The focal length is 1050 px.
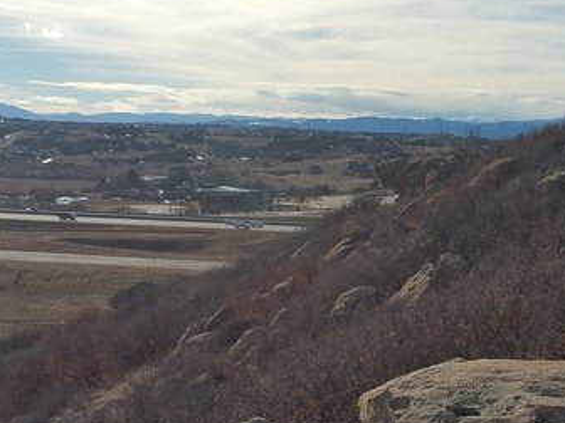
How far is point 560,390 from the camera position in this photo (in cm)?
498

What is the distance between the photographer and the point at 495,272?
9.99m

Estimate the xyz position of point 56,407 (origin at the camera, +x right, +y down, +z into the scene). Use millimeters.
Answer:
(-3624, 3182, 17492)

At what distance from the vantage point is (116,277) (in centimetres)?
4185

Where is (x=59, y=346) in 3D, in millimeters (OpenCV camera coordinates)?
(-4564, 2818, 22423)

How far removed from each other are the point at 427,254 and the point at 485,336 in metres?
7.69

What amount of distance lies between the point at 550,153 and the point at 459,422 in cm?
1652

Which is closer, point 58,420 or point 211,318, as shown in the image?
point 58,420

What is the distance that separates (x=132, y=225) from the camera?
192ft

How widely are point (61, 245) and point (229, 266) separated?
24.4 meters

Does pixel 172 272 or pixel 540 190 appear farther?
pixel 172 272

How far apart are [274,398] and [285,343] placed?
6.16m

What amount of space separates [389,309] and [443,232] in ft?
17.4

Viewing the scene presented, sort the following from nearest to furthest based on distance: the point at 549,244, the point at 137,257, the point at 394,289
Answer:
1. the point at 549,244
2. the point at 394,289
3. the point at 137,257

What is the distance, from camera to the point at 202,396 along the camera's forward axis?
11.0 m

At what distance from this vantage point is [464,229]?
581 inches

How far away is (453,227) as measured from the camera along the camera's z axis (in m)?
15.4

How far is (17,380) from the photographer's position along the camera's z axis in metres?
20.0

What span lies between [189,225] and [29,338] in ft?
99.1

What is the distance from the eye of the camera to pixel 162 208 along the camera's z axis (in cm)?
7371

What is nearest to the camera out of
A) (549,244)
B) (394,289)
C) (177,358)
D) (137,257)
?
(549,244)

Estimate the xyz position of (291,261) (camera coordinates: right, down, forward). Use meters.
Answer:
(0.22, 1.11, 23.54)

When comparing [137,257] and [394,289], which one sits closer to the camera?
[394,289]
